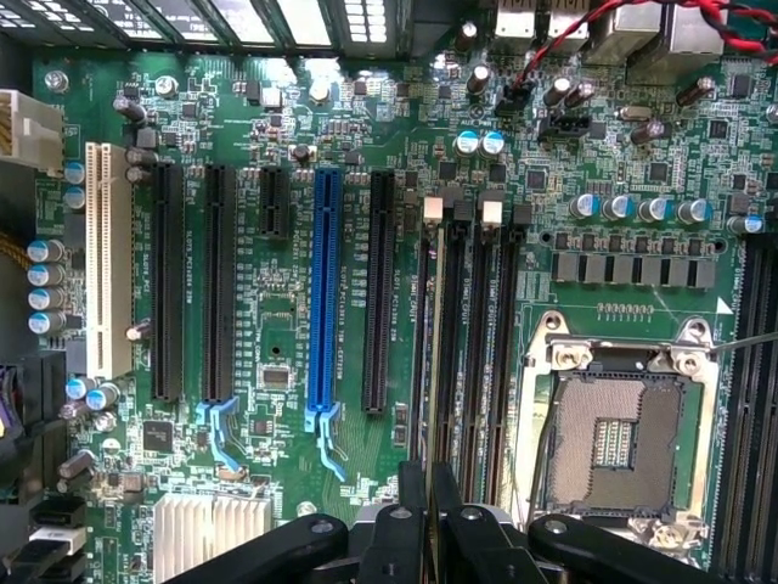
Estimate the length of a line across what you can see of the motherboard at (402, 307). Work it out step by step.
Real span: about 27.2 cm
Endpoints: (30, 317), (739, 298)
Span in pixels = sqrt((739 - 30)^2 + (317 - 298)^2) = 709 px
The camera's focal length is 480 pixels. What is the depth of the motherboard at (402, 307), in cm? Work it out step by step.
Depth = focal length * real span / span in pixels = 480 * 27.2 / 709 = 18.4 cm
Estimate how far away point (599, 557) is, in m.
0.084
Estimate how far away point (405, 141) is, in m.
0.181
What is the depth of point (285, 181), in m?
0.179
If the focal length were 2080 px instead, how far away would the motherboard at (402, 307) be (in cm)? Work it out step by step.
Depth = focal length * real span / span in pixels = 2080 * 27.2 / 709 = 79.8 cm
